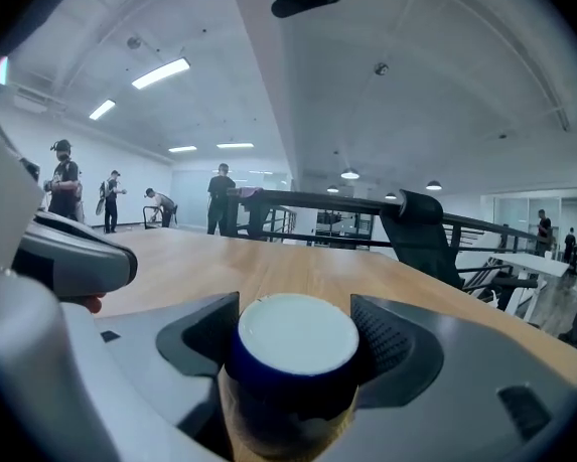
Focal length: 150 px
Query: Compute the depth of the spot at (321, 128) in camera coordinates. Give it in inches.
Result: 131.1
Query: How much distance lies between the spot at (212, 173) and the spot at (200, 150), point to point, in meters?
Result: 1.045
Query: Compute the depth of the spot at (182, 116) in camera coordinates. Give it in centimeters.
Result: 305.3
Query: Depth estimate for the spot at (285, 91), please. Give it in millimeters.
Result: 1252
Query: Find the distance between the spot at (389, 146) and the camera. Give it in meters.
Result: 3.412
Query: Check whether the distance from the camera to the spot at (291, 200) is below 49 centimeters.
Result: no
